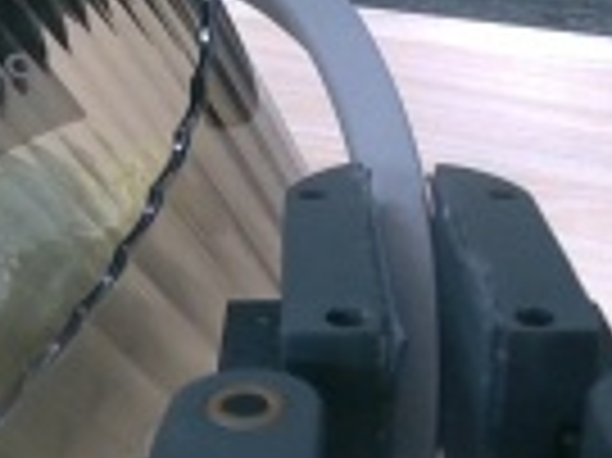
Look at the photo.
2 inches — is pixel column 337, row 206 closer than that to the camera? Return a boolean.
false

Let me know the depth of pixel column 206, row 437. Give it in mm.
About 68 millimetres.

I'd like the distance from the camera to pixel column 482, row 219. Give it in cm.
It's about 9.7 centimetres away.

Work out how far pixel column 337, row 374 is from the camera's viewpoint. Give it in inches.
Estimated at 3.1 inches.

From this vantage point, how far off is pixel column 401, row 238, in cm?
Close to 11.1 centimetres.

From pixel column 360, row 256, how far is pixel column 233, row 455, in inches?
Straight line: 1.1 inches.

